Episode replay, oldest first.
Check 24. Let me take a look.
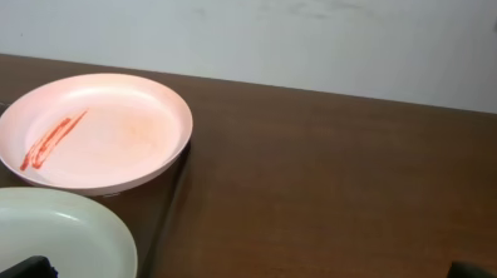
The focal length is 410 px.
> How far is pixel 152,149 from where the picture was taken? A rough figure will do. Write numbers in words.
forty-three centimetres
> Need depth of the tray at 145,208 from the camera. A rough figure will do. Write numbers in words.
thirty-seven centimetres
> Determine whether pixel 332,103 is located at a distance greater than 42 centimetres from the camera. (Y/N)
Y
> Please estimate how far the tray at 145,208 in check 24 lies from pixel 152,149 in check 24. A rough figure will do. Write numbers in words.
eight centimetres
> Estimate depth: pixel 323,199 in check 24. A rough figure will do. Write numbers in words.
forty-one centimetres
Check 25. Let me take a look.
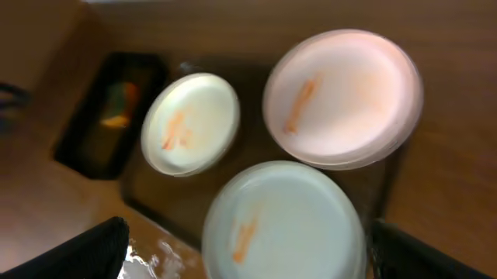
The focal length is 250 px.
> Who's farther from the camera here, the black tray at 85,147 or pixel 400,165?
the black tray at 85,147
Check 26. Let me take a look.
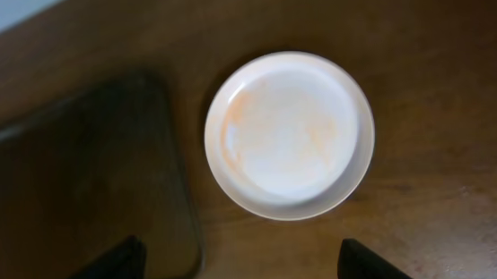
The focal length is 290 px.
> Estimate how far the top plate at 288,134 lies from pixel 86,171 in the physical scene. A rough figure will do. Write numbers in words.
thirty-one centimetres
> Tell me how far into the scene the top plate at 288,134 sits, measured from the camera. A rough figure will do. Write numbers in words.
thirty-five centimetres
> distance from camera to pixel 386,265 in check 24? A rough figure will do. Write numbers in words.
thirty-four centimetres
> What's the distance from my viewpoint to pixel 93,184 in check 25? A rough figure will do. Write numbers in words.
fifty-one centimetres
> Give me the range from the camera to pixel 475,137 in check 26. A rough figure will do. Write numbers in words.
thirty-one centimetres
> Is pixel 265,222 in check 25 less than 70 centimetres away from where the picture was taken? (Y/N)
Y
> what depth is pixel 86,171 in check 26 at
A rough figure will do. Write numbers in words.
forty-three centimetres
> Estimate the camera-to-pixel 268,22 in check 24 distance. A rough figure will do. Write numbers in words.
fifty-eight centimetres
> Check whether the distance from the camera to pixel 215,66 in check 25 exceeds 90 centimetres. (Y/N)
N
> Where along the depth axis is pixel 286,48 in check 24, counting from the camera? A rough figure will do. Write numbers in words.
sixty centimetres
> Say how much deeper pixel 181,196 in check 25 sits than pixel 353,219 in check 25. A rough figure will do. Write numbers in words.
twelve centimetres
